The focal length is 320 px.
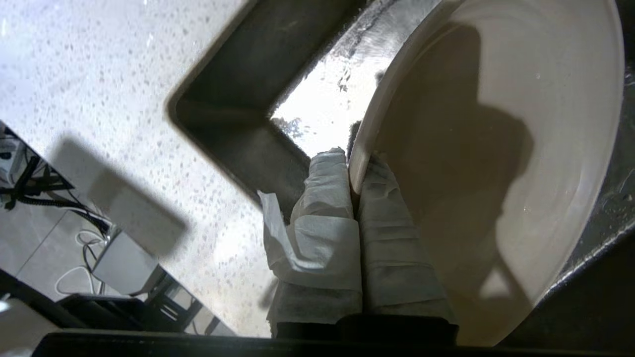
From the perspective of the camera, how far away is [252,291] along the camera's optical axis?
0.26 m

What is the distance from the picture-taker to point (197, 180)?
256 mm

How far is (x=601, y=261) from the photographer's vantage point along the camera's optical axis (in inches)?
16.97

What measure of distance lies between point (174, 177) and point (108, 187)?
0.06 m

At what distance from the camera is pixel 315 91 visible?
426mm

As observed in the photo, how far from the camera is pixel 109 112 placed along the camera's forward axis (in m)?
0.26

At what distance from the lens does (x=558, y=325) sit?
0.43 m

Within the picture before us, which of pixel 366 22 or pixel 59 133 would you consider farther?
pixel 366 22

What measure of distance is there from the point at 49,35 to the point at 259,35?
0.17m

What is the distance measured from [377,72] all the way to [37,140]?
0.36 meters

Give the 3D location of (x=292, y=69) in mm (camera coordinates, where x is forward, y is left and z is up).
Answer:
(401, 31, 137)

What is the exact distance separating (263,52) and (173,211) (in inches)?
6.78

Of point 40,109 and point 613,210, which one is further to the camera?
point 613,210

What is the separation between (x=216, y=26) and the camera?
0.24 metres

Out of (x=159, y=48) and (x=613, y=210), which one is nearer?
(x=159, y=48)

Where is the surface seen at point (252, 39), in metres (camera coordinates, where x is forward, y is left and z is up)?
(0.279, 0.057, 0.121)

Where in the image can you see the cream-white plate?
[496, 148]

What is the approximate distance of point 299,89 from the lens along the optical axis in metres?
0.43
